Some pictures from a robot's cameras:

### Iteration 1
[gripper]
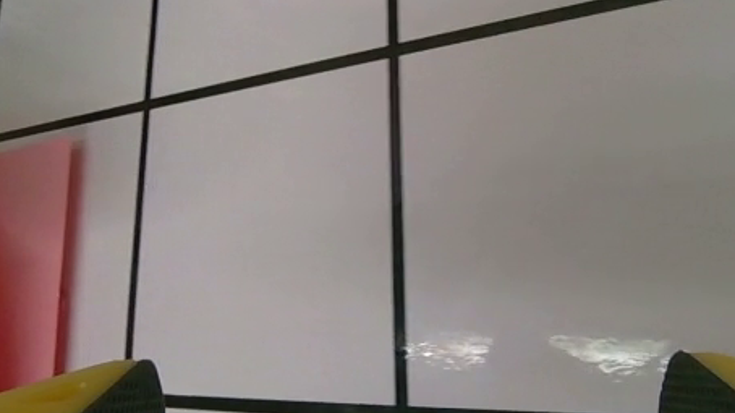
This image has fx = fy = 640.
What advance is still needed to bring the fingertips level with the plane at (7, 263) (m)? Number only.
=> 0.134

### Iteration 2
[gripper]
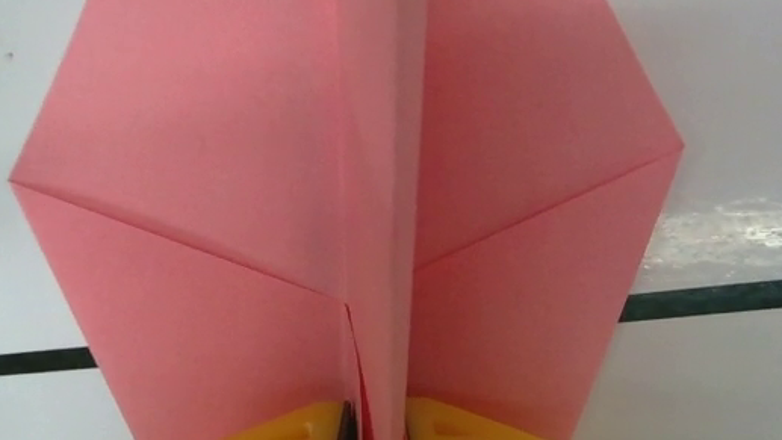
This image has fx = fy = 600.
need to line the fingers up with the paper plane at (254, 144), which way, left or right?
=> left
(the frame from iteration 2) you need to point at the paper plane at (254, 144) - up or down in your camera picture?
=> up
